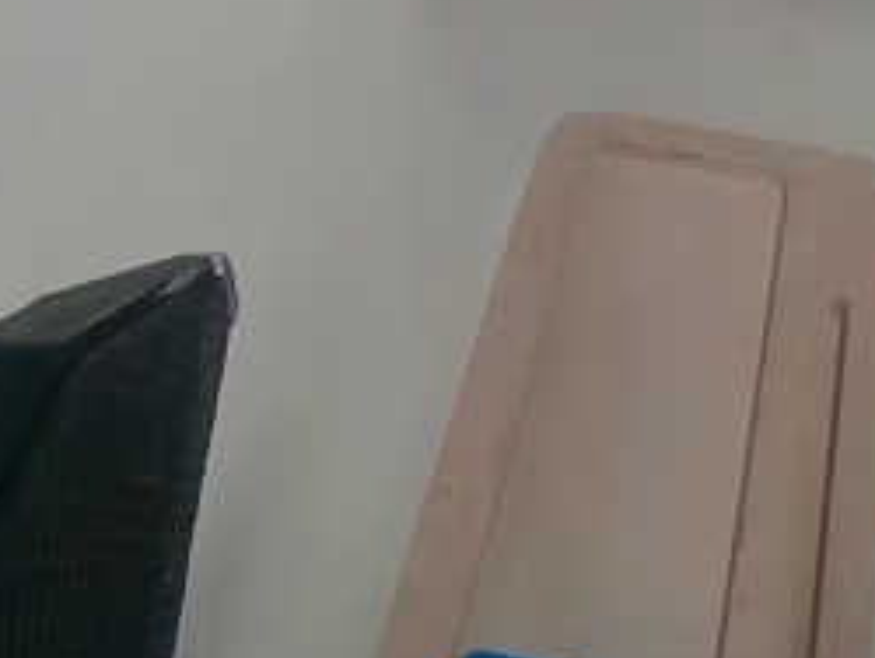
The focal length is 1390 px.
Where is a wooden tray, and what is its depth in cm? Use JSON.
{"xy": [649, 509], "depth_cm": 20.1}
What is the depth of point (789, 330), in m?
0.23
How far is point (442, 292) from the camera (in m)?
0.23
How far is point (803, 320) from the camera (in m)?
0.23
